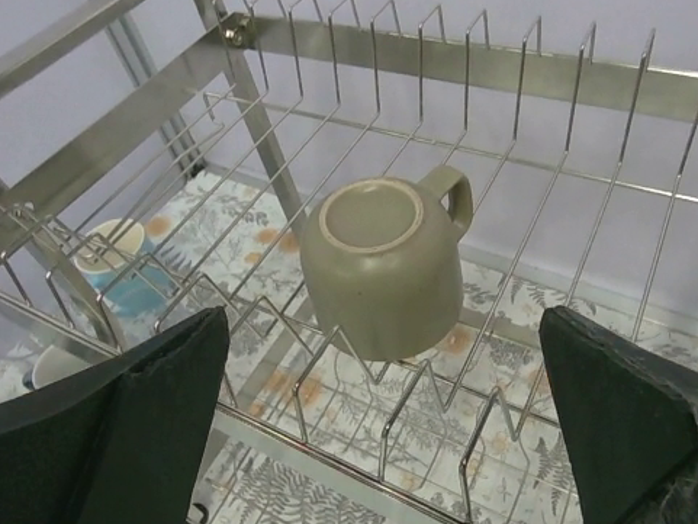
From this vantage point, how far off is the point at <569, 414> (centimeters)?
Somewhere near 12.6 cm.
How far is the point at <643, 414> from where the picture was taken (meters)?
Maybe 0.089 m.
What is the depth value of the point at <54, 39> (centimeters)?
The camera is 31.2 cm from the point at <54, 39>.
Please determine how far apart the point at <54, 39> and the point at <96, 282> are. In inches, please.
Just about 15.0 in.
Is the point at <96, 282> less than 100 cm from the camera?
Yes.
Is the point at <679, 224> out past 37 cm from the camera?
Yes.
